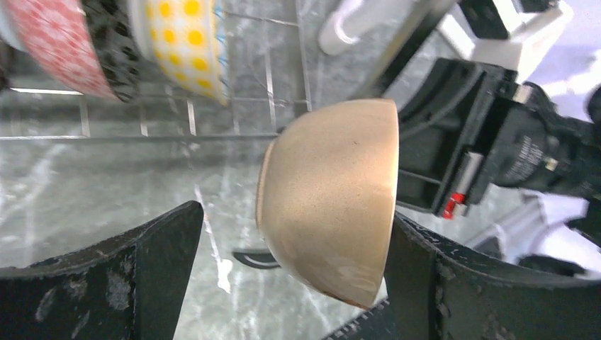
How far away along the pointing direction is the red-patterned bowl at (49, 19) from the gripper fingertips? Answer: Around 3 inches.
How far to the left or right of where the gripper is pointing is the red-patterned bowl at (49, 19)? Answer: Left 5 inches.
